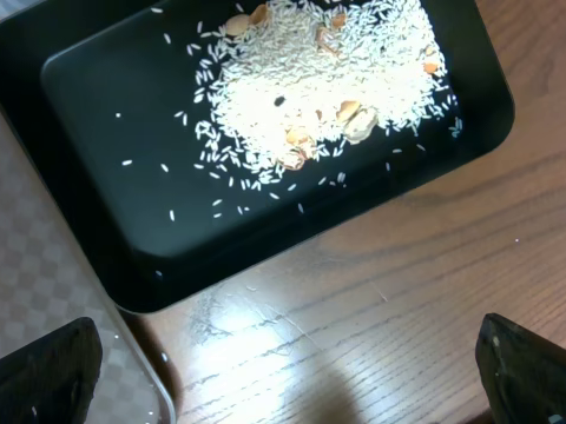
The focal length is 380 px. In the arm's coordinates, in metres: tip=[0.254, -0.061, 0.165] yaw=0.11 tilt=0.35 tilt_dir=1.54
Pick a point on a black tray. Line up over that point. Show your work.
Black tray: at (80, 65)
Spot straight below the gripper: (269, 242)
Gap right in the image ≈ -0.125 m
Gap up in the image ≈ 0.117 m
Image right, in the arm's axes = (cos(yaw), sin(yaw)) = (cos(0.11), sin(0.11)) = (0.994, 0.110)
Image up, in the arm's axes = (-sin(yaw), cos(yaw)) = (-0.110, 0.994)
Move = gap right * image right + gap up * image up = -0.125 * (0.994, 0.110) + 0.117 * (-0.110, 0.994) = (-0.137, 0.103) m
Target = tip + move = (0.254, -0.061) + (-0.137, 0.103) = (0.117, 0.042) m
Length of the move = sqrt((-0.137)^2 + 0.103^2) = 0.171 m
Lined up to begin with (within 0.02 m)? 0.171 >= 0.02, so no
